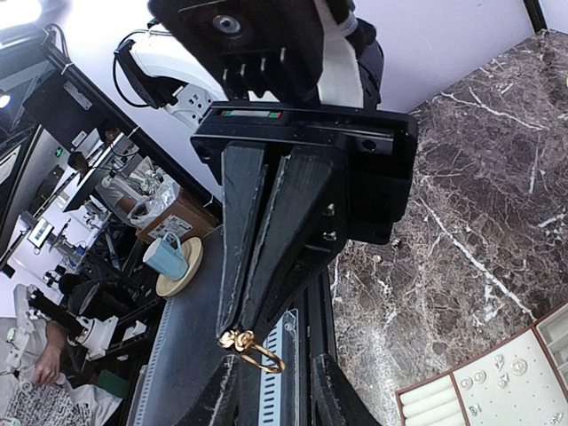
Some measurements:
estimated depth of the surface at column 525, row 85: 395 mm.
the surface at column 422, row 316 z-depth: 314 mm.
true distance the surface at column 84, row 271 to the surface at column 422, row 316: 3428 mm.
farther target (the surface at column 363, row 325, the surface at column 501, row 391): The surface at column 363, row 325.
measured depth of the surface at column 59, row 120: 700 mm.
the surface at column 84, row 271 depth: 2844 mm.
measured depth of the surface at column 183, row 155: 747 mm.
